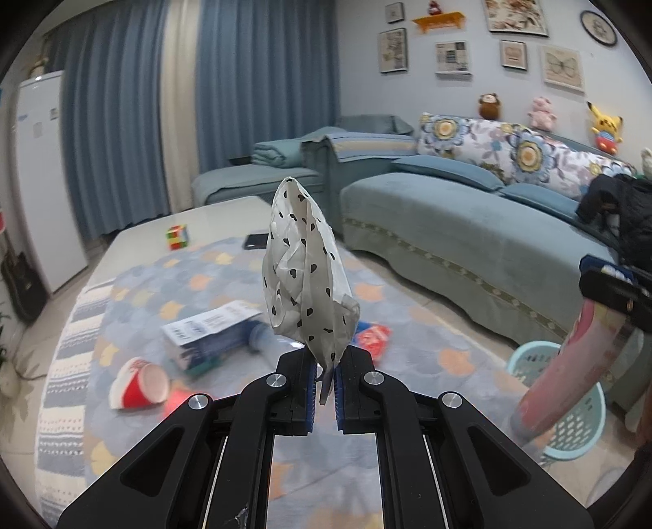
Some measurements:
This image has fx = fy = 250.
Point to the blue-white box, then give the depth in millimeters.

(212, 333), 275 millimetres

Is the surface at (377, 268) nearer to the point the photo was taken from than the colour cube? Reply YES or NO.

NO

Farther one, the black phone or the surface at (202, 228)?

surface at (202, 228)

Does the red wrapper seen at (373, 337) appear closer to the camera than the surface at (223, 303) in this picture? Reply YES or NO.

YES

